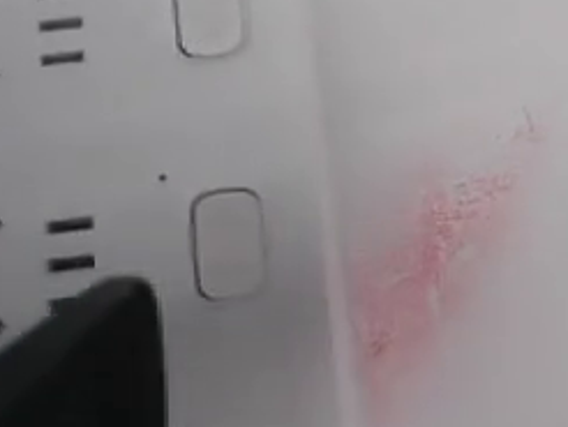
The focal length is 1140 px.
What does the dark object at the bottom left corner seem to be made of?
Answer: Plastic or rubber
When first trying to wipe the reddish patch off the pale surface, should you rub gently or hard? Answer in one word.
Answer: Gently
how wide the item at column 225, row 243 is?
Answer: Approximately 1.2 cm.
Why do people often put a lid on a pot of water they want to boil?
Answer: To heat it faster
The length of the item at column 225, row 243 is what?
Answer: Approximately 1.8 cm.
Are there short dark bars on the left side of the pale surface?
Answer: Yes, there are.
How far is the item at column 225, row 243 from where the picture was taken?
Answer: Approximately 18.8 cm.
